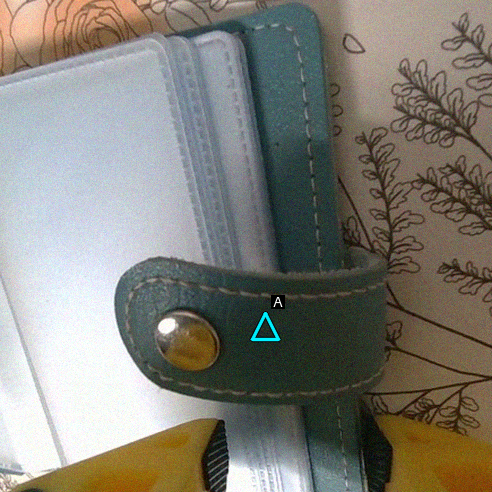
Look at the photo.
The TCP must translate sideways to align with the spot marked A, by 0.5 centimetres to the left.
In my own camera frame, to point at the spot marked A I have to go up.
